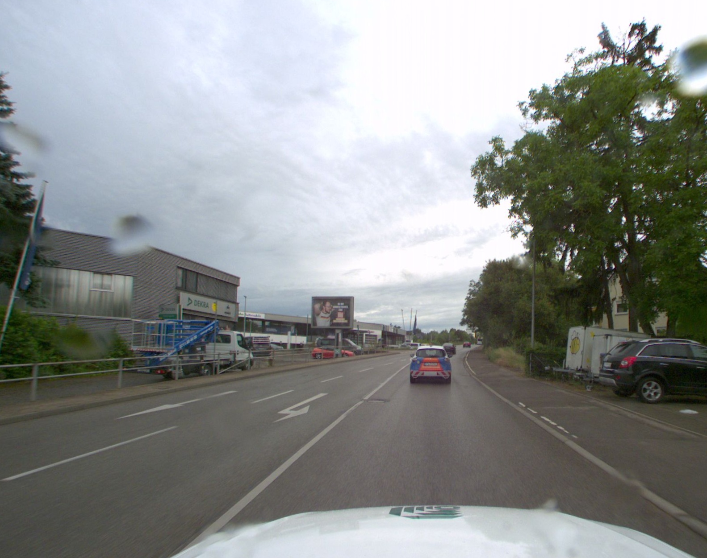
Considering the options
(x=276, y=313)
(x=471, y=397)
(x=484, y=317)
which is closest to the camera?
(x=471, y=397)

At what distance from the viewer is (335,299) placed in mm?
39197

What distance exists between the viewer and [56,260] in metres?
21.7

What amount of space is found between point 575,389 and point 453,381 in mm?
5329

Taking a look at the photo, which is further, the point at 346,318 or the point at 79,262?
the point at 346,318

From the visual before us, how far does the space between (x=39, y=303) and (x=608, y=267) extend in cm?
2897

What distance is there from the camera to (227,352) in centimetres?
1939

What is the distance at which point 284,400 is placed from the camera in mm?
11446

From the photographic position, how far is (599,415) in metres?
8.18

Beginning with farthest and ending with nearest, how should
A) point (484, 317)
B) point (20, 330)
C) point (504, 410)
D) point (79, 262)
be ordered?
point (484, 317)
point (79, 262)
point (20, 330)
point (504, 410)

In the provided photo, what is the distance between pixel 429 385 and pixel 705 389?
860 cm

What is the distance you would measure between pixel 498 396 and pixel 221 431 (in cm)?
787

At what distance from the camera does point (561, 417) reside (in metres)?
8.03

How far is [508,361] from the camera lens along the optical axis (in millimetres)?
28313

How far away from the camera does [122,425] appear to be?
8.38m

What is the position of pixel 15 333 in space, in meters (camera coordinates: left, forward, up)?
(12.16, 17.87, -2.15)

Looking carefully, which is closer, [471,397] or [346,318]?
[471,397]

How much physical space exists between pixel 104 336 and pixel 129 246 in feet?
16.7

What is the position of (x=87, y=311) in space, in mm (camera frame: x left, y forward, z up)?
(13722, 25289, -1901)

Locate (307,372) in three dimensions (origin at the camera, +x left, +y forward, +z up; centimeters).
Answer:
(209, 2061, -441)

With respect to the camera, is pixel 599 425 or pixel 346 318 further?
pixel 346 318

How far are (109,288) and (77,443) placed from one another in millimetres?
20910

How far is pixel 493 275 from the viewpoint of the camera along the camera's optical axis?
43.7 m
